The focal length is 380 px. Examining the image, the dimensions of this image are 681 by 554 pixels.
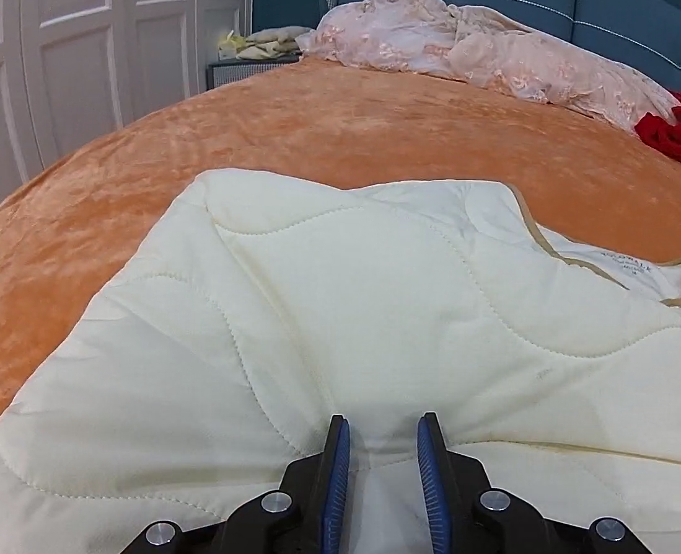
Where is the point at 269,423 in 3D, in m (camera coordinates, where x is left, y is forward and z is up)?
(0.022, 0.106, -0.042)

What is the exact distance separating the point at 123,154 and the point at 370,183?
27.9 cm

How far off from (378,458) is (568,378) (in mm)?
65

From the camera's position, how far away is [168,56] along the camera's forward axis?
3.822ft

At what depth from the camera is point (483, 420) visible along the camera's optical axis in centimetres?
10.6

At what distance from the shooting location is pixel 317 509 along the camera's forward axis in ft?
0.231

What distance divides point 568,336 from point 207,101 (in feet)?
2.002

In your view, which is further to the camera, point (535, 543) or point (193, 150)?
point (193, 150)

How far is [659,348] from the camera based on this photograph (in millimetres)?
99

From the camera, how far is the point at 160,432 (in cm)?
9.2

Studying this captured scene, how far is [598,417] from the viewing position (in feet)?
0.304

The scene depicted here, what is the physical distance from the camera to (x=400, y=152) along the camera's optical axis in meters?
0.354

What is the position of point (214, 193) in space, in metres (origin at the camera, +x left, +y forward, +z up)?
(0.058, 0.169, 0.039)

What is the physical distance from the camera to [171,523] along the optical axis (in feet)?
0.202

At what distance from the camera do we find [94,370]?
10.2 cm

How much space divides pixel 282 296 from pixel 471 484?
0.087 m

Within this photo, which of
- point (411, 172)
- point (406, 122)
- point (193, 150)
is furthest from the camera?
point (406, 122)

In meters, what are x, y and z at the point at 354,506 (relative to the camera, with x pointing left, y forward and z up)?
(-0.002, 0.089, -0.060)

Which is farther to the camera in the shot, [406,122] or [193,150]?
[406,122]

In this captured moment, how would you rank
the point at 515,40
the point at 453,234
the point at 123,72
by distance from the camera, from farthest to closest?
the point at 123,72
the point at 515,40
the point at 453,234

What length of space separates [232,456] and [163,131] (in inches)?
17.39

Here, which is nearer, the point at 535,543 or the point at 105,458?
the point at 535,543

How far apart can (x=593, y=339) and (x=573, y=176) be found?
1.106 ft
